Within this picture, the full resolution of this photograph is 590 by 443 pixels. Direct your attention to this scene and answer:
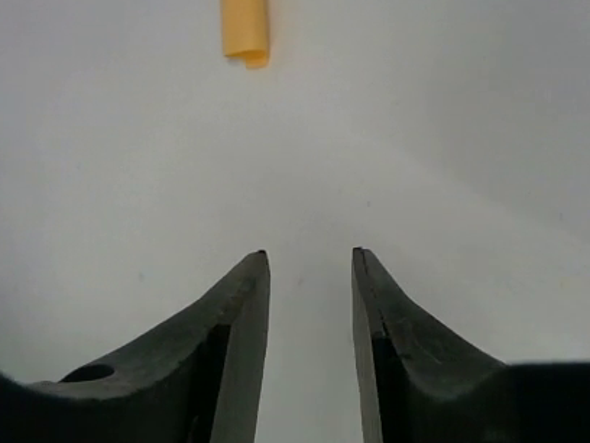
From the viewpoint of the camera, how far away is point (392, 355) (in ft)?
0.266

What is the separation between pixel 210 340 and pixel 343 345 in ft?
0.617

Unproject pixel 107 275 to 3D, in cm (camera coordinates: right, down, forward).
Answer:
(-11.0, 3.2, 34.7)

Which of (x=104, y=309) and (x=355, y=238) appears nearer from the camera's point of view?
(x=355, y=238)

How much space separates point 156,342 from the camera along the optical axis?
0.091m

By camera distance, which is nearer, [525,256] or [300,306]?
[525,256]

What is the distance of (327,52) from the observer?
0.264m

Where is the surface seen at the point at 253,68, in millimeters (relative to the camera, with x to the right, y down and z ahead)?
(-21, -77, 285)

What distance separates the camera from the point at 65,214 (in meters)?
0.362

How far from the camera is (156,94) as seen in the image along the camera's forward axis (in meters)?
0.319

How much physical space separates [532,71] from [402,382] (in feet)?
0.629

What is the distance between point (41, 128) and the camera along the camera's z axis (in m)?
0.370

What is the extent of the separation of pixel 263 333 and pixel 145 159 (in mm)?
214

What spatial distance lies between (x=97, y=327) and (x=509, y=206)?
250 millimetres

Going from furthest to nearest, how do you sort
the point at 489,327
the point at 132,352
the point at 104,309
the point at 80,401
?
the point at 104,309, the point at 489,327, the point at 132,352, the point at 80,401

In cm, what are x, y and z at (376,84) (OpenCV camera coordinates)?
(3.7, -6.1, 25.3)

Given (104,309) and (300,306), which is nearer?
(300,306)

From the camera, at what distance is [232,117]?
294 millimetres

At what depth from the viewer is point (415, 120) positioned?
9.63 inches

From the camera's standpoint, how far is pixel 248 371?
11.2 centimetres

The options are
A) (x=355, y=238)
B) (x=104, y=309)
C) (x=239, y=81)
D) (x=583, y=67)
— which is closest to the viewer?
(x=583, y=67)

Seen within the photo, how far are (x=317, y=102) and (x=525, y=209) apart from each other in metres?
0.106

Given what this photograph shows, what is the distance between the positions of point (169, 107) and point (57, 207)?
109 millimetres
